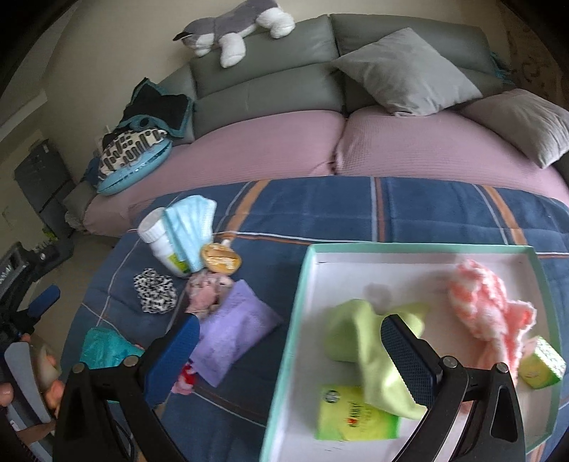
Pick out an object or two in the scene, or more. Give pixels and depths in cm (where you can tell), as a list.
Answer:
- pink-covered grey sofa [270,145]: 53.7 cm
- white bottle [160,242]: 24.4 cm
- small green box [542,362]
- plush husky [231,32]
- white tray [305,284]: 20.9 cm
- green tissue pack [355,416]: 11.9 cm

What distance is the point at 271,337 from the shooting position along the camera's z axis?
0.20 meters

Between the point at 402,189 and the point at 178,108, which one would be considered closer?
the point at 402,189

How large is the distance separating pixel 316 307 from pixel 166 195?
1.697 ft

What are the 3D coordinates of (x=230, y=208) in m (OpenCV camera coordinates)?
(-0.101, -0.073, 0.366)

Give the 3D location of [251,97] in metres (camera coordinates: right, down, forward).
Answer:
(-0.162, -0.668, 0.776)

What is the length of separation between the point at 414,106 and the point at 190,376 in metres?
0.77

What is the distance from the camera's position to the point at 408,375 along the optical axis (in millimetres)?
70

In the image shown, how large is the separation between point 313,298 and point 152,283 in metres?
0.22

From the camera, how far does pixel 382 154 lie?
0.39 metres

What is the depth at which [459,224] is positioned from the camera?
0.734ft

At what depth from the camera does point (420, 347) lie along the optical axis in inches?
2.81

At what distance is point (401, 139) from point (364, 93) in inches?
16.99

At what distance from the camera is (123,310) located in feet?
0.92

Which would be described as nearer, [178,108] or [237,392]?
[237,392]

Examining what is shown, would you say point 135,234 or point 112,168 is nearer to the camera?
point 135,234

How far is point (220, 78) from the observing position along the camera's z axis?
792 mm

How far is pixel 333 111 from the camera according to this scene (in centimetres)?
74.2
